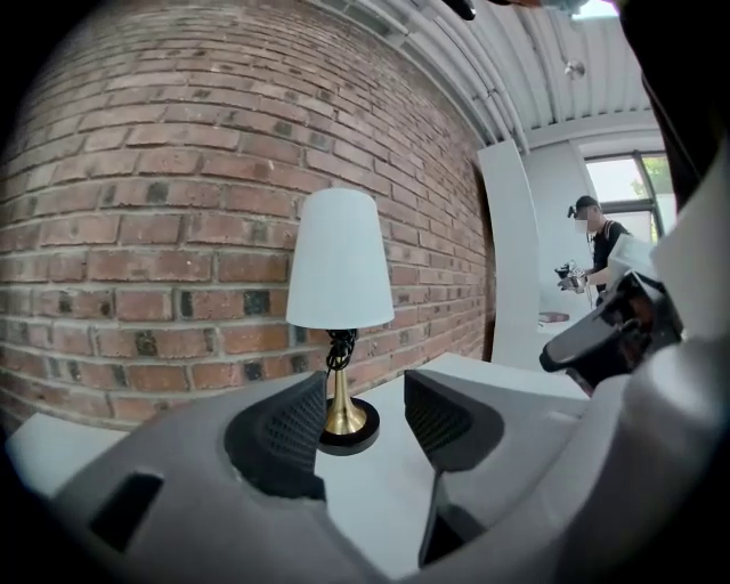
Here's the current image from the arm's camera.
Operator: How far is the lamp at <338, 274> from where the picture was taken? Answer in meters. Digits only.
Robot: 0.195
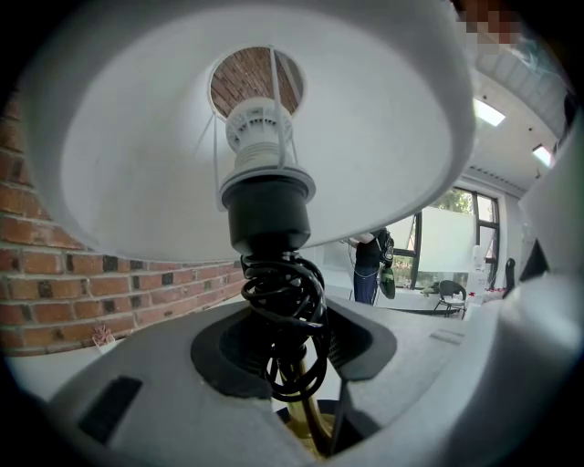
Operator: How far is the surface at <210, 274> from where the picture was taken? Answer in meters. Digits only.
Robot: 0.533
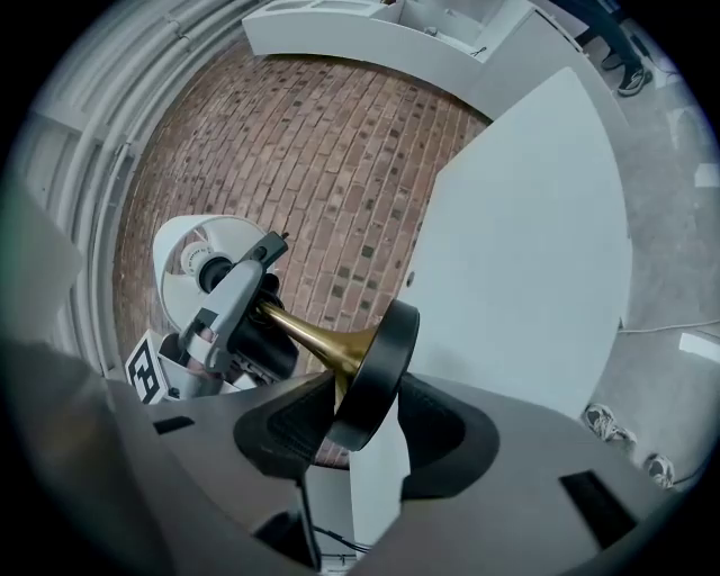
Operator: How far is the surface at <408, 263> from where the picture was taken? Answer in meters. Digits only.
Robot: 0.660
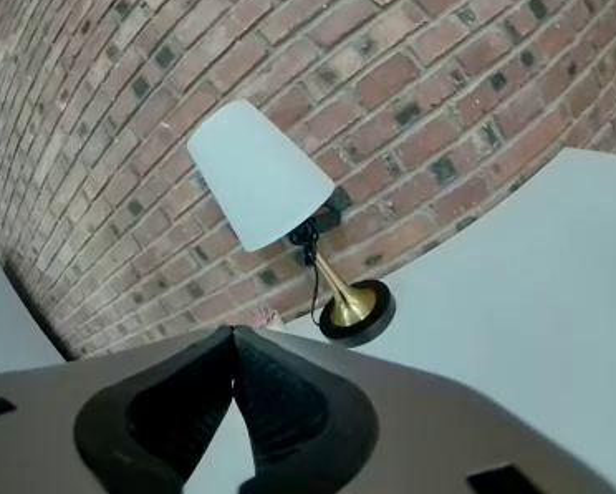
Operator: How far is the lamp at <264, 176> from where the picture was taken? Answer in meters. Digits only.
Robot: 0.286
